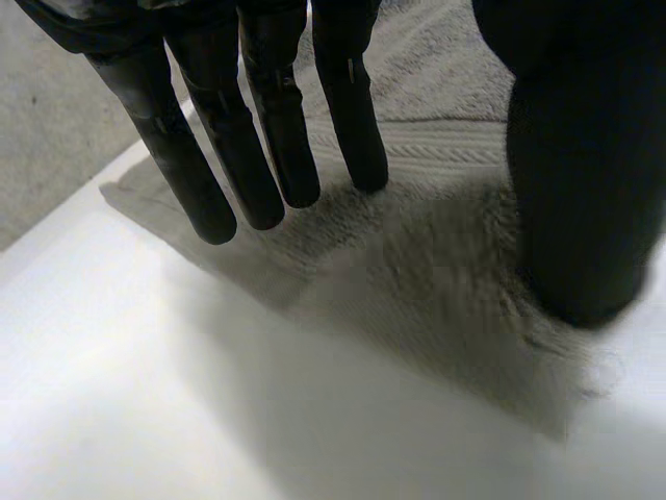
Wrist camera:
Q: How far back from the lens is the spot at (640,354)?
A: The spot at (640,354) sits about 8.3 cm away.
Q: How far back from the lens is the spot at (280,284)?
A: The spot at (280,284) sits about 15.3 cm away.
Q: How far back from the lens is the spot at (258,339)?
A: The spot at (258,339) sits about 13.8 cm away.
